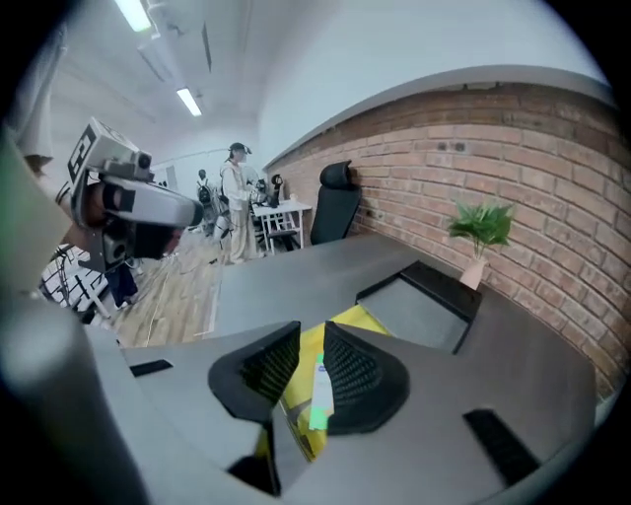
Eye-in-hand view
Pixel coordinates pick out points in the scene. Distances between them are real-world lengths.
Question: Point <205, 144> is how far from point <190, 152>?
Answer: about 0.45 m

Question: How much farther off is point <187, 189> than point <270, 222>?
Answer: about 1.49 m

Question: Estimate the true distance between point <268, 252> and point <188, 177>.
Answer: about 3.41 m

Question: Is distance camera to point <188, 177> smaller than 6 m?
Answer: yes

